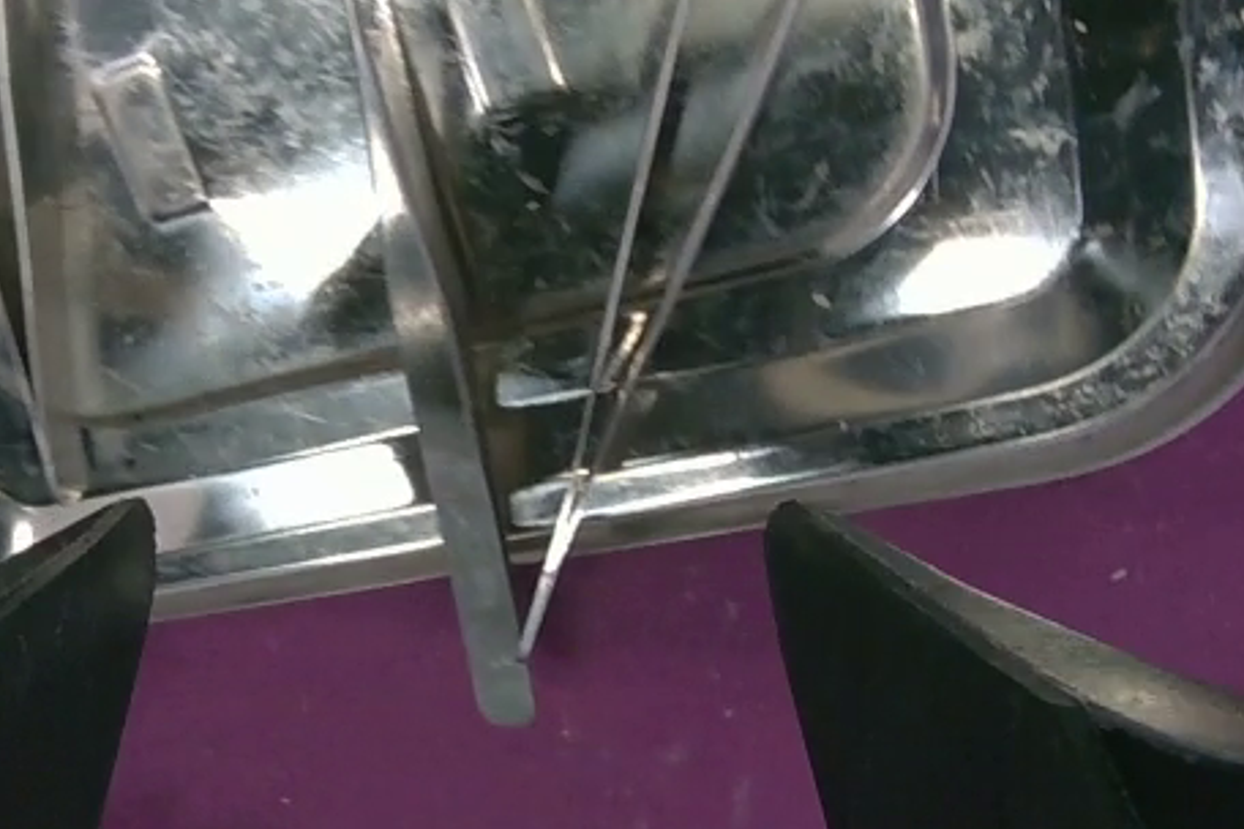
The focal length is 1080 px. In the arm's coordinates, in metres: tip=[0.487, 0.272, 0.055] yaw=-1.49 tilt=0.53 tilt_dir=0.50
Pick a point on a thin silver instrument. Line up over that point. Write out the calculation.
Thin silver instrument: pixel (426, 290)
Spot straight below the gripper: (510, 423)
Error right in the picture ≈ -0.013 m
Error up in the picture ≈ 0.023 m
Picture right, in the arm's axes = (cos(yaw), sin(yaw)) = (cos(-1.49), sin(-1.49)) = (0.081, -0.997)
Picture up, in the arm's axes = (-sin(yaw), cos(yaw)) = (0.997, 0.081)
Move = error right × picture right + error up × picture up = -0.013 × (0.081, -0.997) + 0.023 × (0.997, 0.081) = (0.022, 0.015) m
Goal = tip + move = (0.487, 0.272) + (0.022, 0.015) = (0.509, 0.287) m
Length of the move = √(0.022² + 0.015²) = 0.027 m
Already lined up (within 0.02 m)? 0.027 ≥ 0.02, so no
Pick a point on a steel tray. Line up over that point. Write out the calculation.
Steel tray: pixel (1013, 235)
Spot straight below the gripper: (510, 423)
Error right in the picture ≈ 0.071 m
Error up in the picture ≈ 0.037 m
Picture right, in the arm's axes = (cos(yaw), sin(yaw)) = (cos(-1.49), sin(-1.49)) = (0.081, -0.997)
Picture up, in the arm's axes = (-sin(yaw), cos(yaw)) = (0.997, 0.081)
Move = error right × picture right + error up × picture up = 0.071 × (0.081, -0.997) + 0.037 × (0.997, 0.081) = (0.043, -0.068) m
Goal = tip + move = (0.487, 0.272) + (0.043, -0.068) = (0.530, 0.204) m
Length of the move = √(0.043² + (-0.068)²) = 0.080 m
Already lined up (within 0.02 m)? 0.080 ≥ 0.02, so no
